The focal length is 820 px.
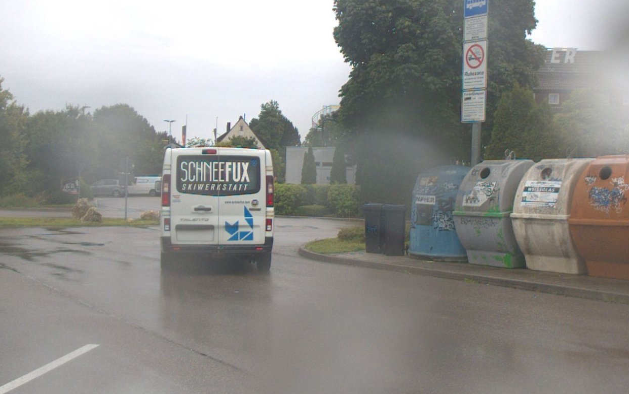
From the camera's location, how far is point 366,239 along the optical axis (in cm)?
1783

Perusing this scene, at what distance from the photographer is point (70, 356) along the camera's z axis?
7.00m

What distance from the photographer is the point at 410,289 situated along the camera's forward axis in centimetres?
1150

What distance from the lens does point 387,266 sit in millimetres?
13969

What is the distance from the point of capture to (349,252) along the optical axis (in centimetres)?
1623

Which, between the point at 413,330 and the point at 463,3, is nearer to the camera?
the point at 413,330

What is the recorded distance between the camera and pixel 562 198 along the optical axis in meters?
12.3

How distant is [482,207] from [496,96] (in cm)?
560

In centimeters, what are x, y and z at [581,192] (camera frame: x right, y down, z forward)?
(387, -7, 1199)

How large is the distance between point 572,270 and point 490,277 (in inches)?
52.6

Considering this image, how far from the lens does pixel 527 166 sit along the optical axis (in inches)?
527

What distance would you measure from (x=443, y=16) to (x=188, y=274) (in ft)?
27.1

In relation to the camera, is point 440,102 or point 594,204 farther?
point 440,102

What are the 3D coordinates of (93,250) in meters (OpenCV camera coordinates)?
(-4.69, 1.07, 17.24)

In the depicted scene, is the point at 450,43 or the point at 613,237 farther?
the point at 450,43

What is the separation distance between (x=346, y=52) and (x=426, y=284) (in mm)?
8854

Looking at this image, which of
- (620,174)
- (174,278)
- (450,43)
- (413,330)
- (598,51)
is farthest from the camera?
(598,51)

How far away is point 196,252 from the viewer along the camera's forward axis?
12.8 meters

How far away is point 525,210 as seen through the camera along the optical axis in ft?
41.8

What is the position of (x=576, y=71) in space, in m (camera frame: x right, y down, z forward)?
(21.03, -9.59, 66.26)

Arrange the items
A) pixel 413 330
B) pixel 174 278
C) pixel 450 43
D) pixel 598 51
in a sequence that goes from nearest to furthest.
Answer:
pixel 413 330 < pixel 174 278 < pixel 450 43 < pixel 598 51

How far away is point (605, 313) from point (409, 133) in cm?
887

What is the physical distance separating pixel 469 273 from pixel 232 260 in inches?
144
